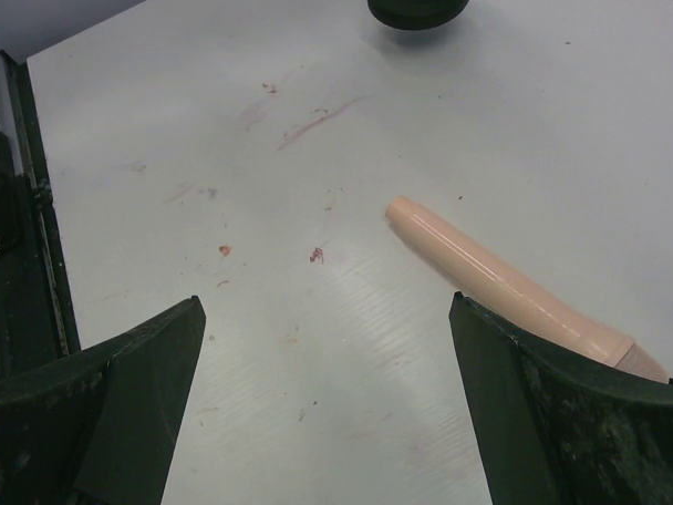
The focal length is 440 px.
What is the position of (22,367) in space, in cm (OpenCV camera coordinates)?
(-29.4, 10.7, 40.7)

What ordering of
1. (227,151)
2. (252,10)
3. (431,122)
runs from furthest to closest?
1. (252,10)
2. (227,151)
3. (431,122)

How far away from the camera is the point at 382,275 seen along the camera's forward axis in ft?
1.24

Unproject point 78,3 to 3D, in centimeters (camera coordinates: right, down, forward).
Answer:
(-39.2, -37.7, 65.7)

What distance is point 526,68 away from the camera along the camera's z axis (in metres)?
0.45

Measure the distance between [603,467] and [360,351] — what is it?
29.3 cm

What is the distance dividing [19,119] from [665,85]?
773 millimetres

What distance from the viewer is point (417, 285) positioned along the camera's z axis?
36.7 centimetres

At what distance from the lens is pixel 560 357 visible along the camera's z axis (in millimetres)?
90

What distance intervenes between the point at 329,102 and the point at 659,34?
13.76 inches

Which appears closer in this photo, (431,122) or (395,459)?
(395,459)

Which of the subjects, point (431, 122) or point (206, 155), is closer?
point (431, 122)

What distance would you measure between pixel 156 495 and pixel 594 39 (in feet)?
1.81

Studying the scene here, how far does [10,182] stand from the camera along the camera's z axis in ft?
1.70

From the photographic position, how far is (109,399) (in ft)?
0.30

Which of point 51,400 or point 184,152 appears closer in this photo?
point 51,400

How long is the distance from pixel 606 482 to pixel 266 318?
0.33 meters

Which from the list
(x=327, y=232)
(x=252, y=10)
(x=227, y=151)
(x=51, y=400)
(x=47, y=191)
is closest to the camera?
(x=51, y=400)

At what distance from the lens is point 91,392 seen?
8.4 centimetres

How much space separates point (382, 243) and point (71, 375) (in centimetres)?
32.3

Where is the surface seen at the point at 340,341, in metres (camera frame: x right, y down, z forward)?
(0.003, 0.073, 0.358)

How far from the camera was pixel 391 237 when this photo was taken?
0.39 m

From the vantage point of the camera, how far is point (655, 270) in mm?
334
